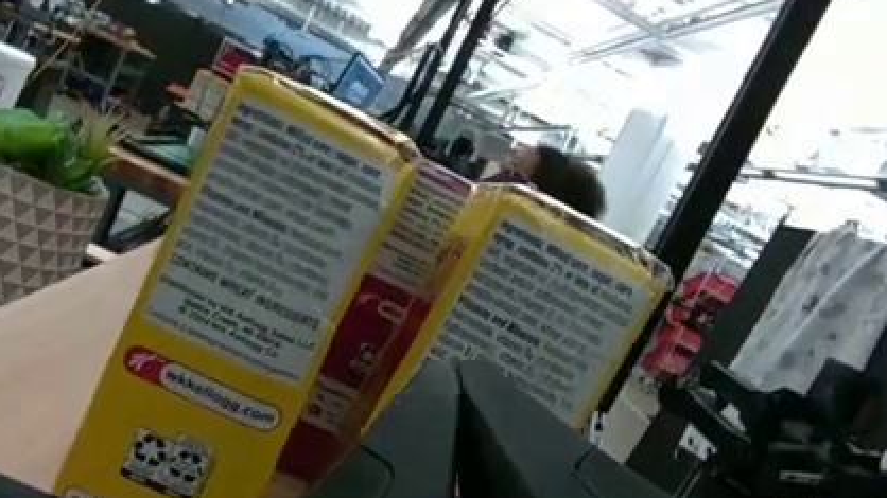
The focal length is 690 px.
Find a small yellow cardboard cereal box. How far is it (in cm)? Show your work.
Pixel: (302, 179)
Edge pixels: (148, 274), (321, 356)
Span in the image = √((321 − 148)² + (356 − 274)²) = 191 px
Actual span ≈ 4.4 cm
Depth = focal length × actual span ÷ span in the image = 690 × 4.4 ÷ 191 = 15.9 cm
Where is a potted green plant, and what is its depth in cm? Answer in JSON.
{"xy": [20, 196], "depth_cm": 56.3}
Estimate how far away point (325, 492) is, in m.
0.06
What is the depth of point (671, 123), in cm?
502.8
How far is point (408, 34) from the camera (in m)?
4.88
